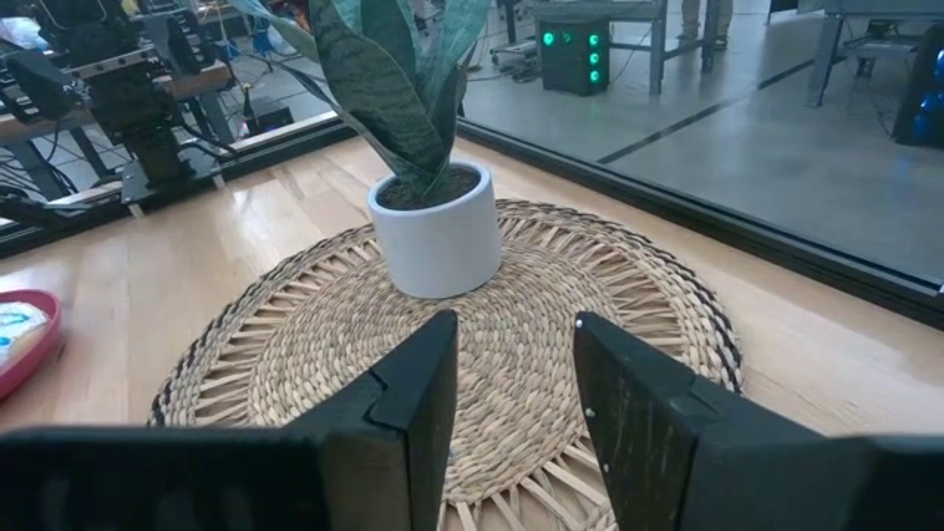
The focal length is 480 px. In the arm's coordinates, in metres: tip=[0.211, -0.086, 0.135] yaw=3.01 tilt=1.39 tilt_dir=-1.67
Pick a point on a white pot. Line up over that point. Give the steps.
White pot: at (440, 241)
Spot straight below the gripper: below the picture
Error right in the picture ≈ -0.047 m
Error up in the picture ≈ 0.214 m
Picture right, in the arm's axes = (cos(yaw), sin(yaw)) = (cos(3.01), sin(3.01)) = (-0.991, 0.131)
Picture up, in the arm's axes = (-sin(yaw), cos(yaw)) = (-0.131, -0.991)
Move = error right · picture right + error up · picture up = -0.047 · (-0.991, 0.131) + 0.214 · (-0.131, -0.991) = (0.019, -0.218) m
Target = tip + move = (0.211, -0.086) + (0.019, -0.218) = (0.230, -0.304) m
Length of the move = √(0.019² + (-0.218)²) = 0.219 m
Lined up before the move (within 0.02 m)? 0.219 ≥ 0.02, so no
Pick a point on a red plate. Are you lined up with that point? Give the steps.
Red plate: at (18, 369)
Spot straight below the gripper: below the picture
Error right in the picture ≈ -0.379 m
Error up in the picture ≈ 0.177 m
Picture right, in the arm's axes = (cos(yaw), sin(yaw)) = (cos(3.01), sin(3.01)) = (-0.991, 0.131)
Picture up, in the arm's axes = (-sin(yaw), cos(yaw)) = (-0.131, -0.991)
Move = error right · picture right + error up · picture up = -0.379 · (-0.991, 0.131) + 0.177 · (-0.131, -0.991) = (0.352, -0.225) m
Target = tip + move = (0.211, -0.086) + (0.352, -0.225) = (0.563, -0.311) m
Length of the move = √(0.352² + (-0.225)²) = 0.418 m
Lined up (within 0.02 m)? 0.418 ≥ 0.02, so no
